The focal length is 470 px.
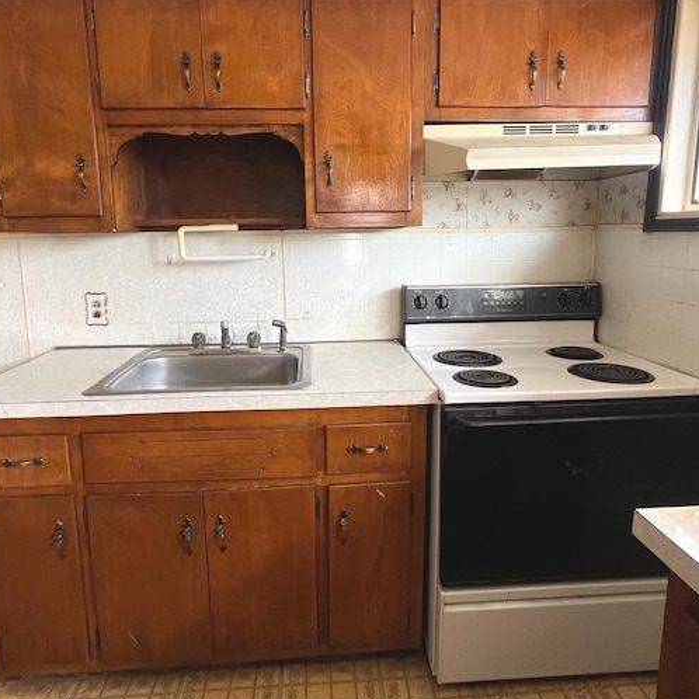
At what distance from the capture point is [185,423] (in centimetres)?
137

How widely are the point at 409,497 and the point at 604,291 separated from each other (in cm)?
118

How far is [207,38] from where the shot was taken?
139cm

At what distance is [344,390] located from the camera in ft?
4.55

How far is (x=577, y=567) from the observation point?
1.48m

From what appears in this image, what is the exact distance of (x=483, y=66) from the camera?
1477 mm

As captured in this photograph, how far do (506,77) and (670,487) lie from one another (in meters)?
1.37

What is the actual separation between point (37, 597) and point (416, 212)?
168cm

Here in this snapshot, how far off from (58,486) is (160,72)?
50.6 inches

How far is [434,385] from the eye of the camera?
1.42 meters

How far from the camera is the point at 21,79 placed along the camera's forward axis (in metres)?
1.39

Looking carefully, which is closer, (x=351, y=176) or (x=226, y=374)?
(x=351, y=176)

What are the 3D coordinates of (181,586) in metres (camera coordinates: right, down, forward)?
(-0.51, 0.71, 1.49)

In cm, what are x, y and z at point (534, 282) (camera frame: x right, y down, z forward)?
(77, -28, 197)

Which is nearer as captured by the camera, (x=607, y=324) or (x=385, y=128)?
(x=385, y=128)

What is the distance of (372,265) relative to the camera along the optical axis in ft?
6.25

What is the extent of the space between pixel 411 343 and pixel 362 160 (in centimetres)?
74

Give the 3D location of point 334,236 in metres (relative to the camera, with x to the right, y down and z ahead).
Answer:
(-0.06, -0.46, 1.87)

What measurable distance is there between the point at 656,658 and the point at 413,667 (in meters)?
0.76

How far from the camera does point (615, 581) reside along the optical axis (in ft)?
4.95

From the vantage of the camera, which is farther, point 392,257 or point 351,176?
point 392,257
